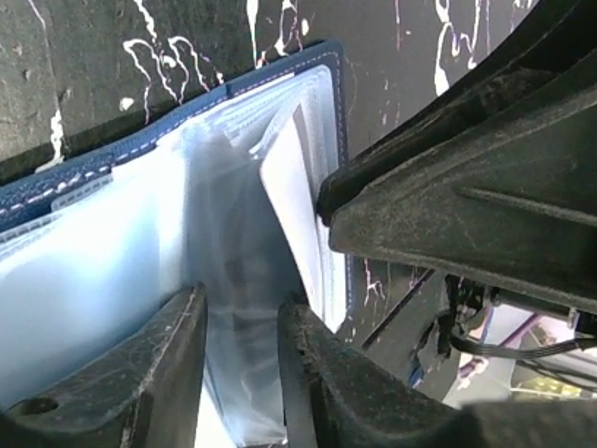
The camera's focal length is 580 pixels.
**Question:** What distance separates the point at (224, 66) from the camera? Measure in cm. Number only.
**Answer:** 14.3

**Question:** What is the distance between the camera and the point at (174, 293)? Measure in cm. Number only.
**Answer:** 13.9

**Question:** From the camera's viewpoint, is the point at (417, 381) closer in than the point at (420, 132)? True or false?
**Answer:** false

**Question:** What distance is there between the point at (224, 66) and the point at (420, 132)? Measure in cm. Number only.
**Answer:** 6.0

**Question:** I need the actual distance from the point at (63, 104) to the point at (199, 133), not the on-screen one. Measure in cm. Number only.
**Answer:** 3.7

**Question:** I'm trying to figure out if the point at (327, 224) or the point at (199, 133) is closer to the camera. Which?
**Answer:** point at (199, 133)

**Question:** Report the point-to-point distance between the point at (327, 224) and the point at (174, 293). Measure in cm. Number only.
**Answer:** 5.7

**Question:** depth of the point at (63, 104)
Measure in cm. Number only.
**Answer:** 10.5

